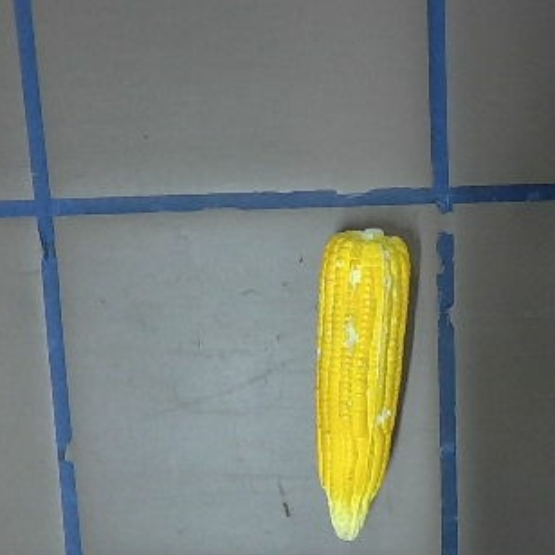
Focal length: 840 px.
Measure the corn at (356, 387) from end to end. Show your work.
Actual span ≈ 18.3 cm
Opposite edges: (346, 539), (368, 228)
Span in the image = √((368 − 346)² + (539 − 228)²) = 312 px
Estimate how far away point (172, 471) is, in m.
0.519
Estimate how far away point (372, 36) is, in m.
0.474
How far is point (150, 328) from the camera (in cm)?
50.5
